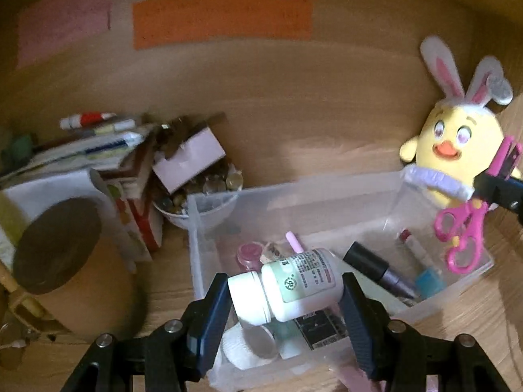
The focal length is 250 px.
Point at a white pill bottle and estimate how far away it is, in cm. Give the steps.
Location: (302, 284)
Endpoints: (234, 306), (341, 271)
Apparent size = sqrt((341 - 234)^2 + (306 - 271)^2) = 113 px
Physical size: about 4.9 cm
Depth = focal length * physical size / apparent size = 250 * 4.9 / 113 = 10.8 cm
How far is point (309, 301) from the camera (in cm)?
10.0
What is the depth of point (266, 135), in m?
0.32
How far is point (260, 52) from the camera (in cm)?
24.3
